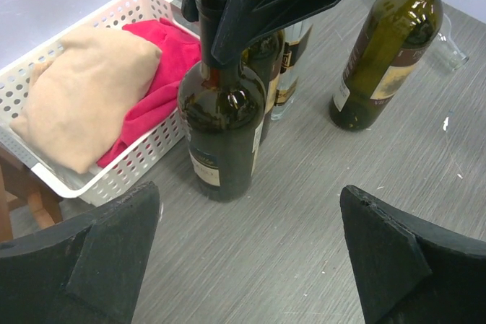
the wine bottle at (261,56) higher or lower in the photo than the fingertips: Higher.
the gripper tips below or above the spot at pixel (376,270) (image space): Above.
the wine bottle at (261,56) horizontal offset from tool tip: Right by 1.0 cm.
